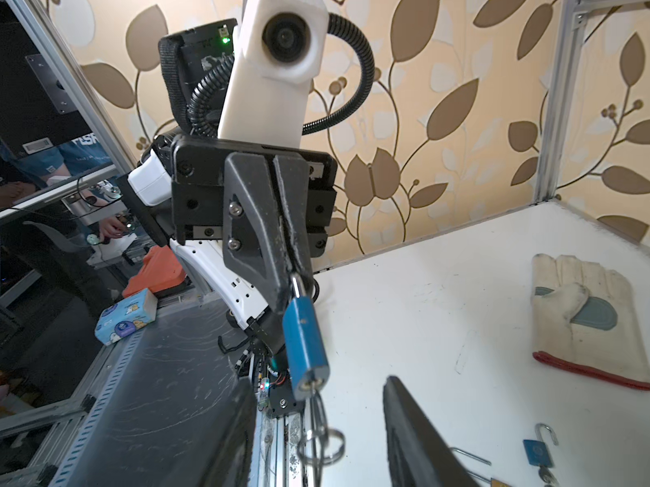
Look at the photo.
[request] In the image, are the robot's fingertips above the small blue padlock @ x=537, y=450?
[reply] Yes.
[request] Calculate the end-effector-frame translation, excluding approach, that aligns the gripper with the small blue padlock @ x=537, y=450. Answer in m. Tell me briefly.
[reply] It needs 0.283 m to the right and 0.306 m down.
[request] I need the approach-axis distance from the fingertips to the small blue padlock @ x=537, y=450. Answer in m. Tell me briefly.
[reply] 0.135 m ahead.
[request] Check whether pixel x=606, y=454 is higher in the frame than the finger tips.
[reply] No.
